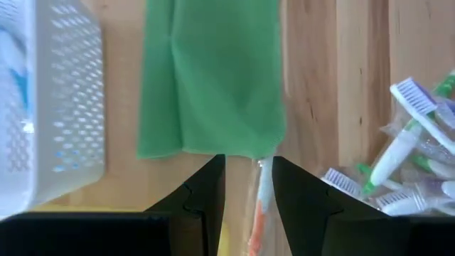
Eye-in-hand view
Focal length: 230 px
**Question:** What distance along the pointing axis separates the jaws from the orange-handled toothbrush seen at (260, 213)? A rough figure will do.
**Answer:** about 0.07 meters

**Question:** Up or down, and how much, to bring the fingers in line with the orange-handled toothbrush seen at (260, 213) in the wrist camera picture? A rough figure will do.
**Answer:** 0.09 meters down

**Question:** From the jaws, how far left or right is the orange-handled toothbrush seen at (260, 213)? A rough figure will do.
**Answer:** 0.02 meters to the right

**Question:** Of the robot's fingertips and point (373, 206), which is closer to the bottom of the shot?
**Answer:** point (373, 206)

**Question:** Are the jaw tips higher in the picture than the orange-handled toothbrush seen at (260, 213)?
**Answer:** yes

